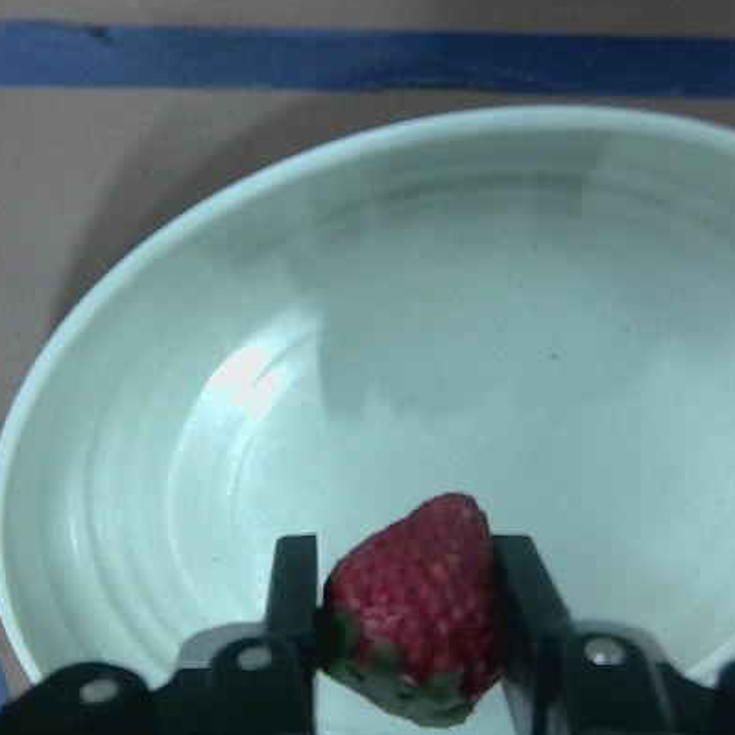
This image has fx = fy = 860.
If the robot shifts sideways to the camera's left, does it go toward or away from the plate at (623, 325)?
away from
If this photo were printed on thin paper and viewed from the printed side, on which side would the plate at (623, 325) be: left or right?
right
